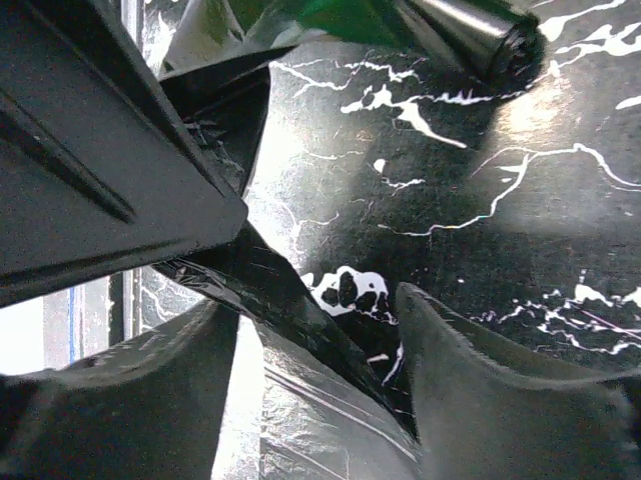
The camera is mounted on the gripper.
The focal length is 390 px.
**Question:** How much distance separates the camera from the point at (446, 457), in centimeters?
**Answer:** 7.1cm

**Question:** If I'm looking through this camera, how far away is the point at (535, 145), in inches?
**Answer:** 5.8in

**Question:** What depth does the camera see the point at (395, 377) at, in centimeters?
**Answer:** 11.8cm

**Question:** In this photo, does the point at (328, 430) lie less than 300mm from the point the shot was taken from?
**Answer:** yes

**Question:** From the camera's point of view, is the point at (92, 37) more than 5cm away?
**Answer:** yes

